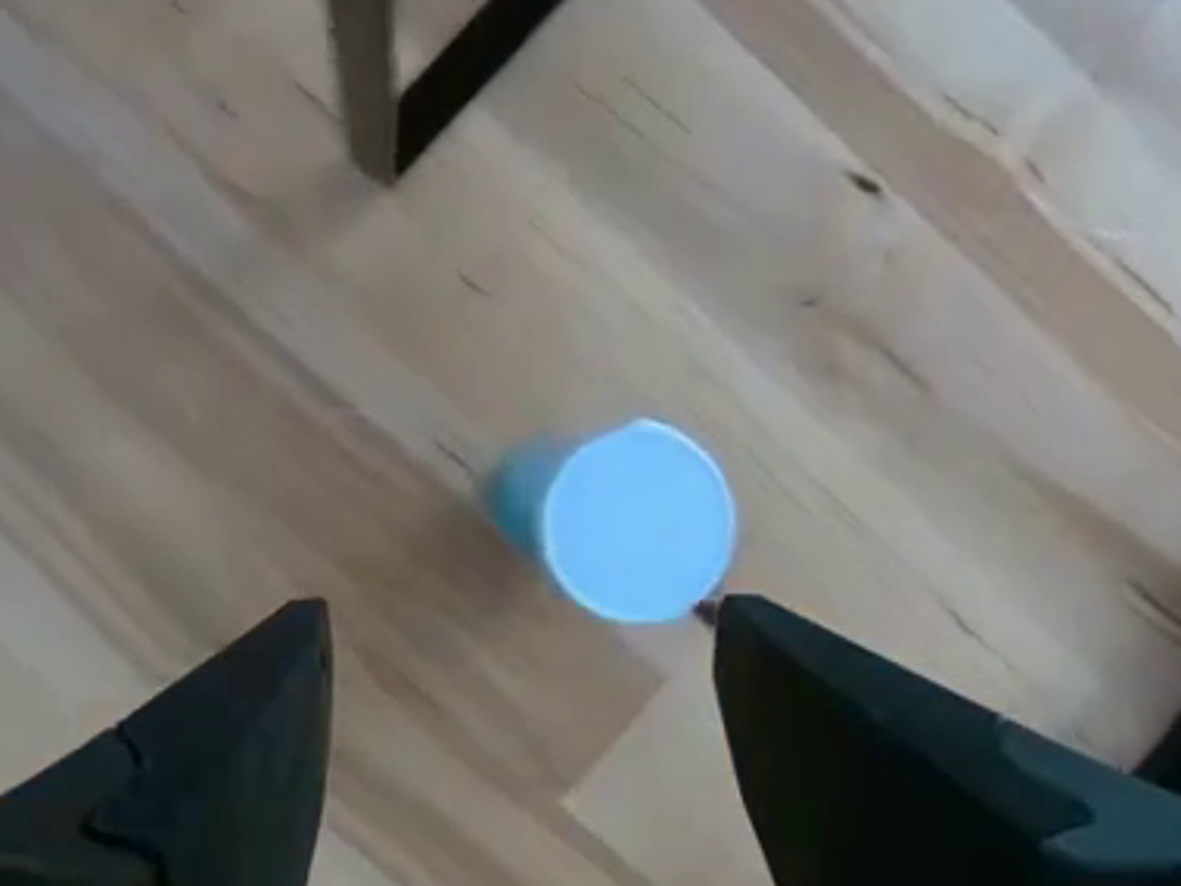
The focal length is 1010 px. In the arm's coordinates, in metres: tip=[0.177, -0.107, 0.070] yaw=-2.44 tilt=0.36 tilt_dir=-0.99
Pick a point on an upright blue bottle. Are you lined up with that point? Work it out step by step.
Upright blue bottle: at (616, 517)
Going straight down, the gripper lands at: (482, 562)
Gap right in the image: about 0.013 m
Gap up in the image: about 0.012 m
Image right, in the arm's axes = (cos(yaw), sin(yaw)) = (cos(-2.44), sin(-2.44)) = (-0.764, -0.645)
Image up, in the arm's axes = (-sin(yaw), cos(yaw)) = (0.645, -0.764)
Move = gap right * image right + gap up * image up = 0.013 * (-0.764, -0.645) + 0.012 * (0.645, -0.764) = (-0.002, -0.018) m
Goal = tip + move = (0.177, -0.107) + (-0.002, -0.018) = (0.175, -0.125) m
Length of the move = sqrt((-0.002)^2 + (-0.018)^2) = 0.018 m
Lined up (within 0.02 m)? 0.018 < 0.02, so yes
